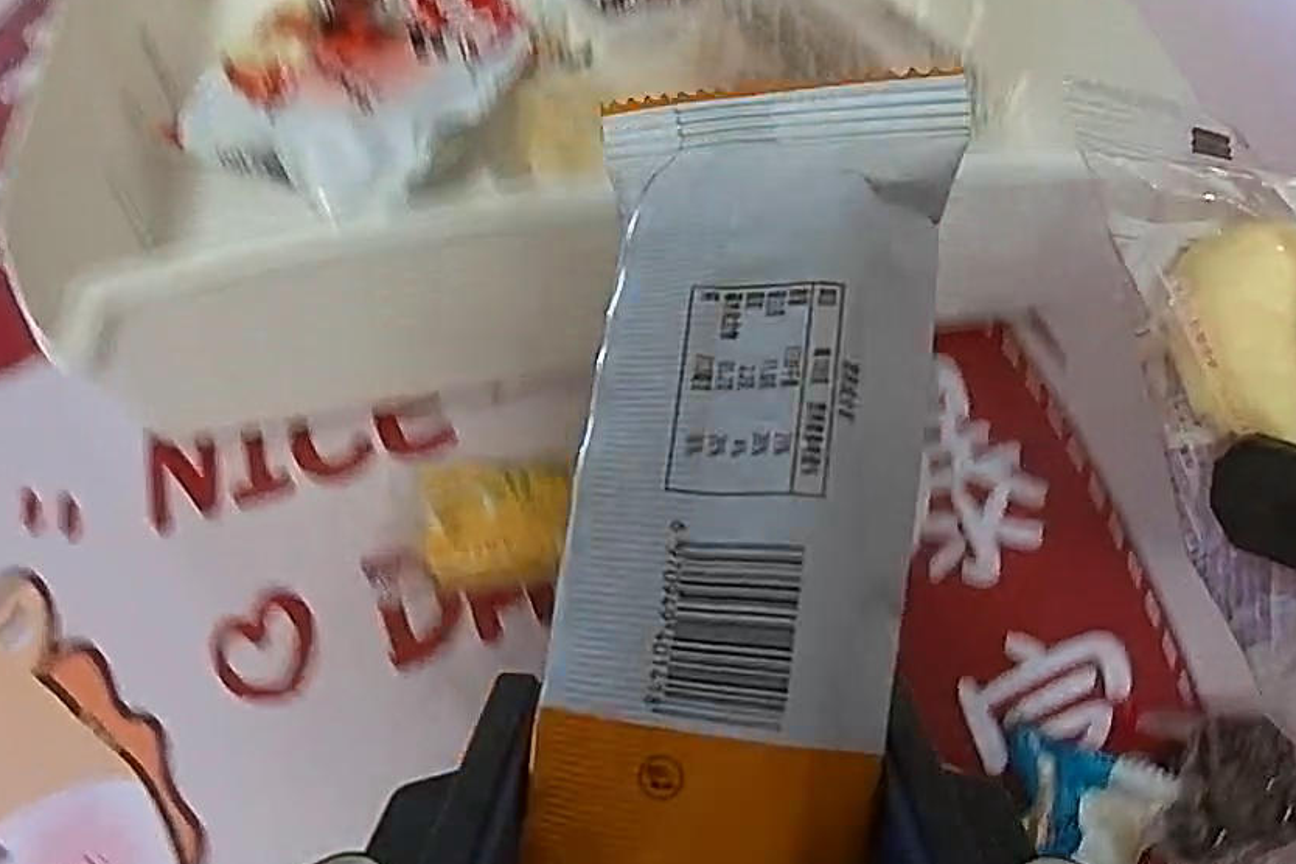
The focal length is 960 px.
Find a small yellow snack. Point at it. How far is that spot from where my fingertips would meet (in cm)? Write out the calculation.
Where the fingertips would meet: at (681, 710), depth ≈ 13.1 cm
Small yellow snack: at (496, 519), depth ≈ 23.1 cm
Ahead = object depth - fingertip depth = 23.1 - 13.1 = 10.0 cm
Right of the fingertips ≈ -4.5 cm
Down from the fingertips ≈ -2.1 cm
Total distance = √(ahead² + right² + down²) = √(10.0² + (-4.5)² + (-2.1)²) = 11.2 cm
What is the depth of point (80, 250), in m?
0.213
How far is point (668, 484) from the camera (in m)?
0.103
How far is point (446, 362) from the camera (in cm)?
24.3
